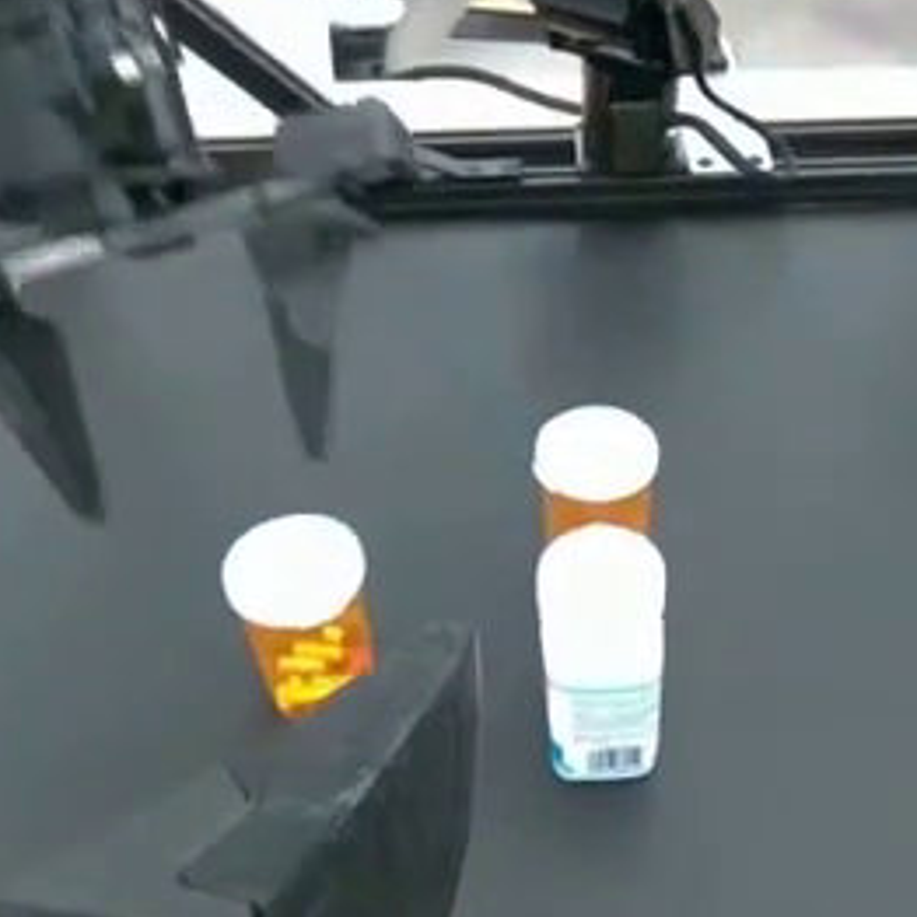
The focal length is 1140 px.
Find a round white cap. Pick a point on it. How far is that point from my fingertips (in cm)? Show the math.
Where the fingertips would meet: pixel (724, 664), depth ≈ 10.9 cm
Round white cap: pixel (603, 575), depth ≈ 35.1 cm
Ahead = object depth - fingertip depth = 35.1 - 10.9 = 24.2 cm
Right of the fingertips ≈ -1.4 cm
Down from the fingertips ≈ 1.4 cm
Distance = sqrt(ahead^2 + right^2 + down^2) = sqrt(24.2^2 + (-1.4)^2 + 1.4^2) = 24.3 cm
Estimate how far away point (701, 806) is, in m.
0.39
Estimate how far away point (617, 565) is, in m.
0.35
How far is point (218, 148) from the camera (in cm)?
68.4
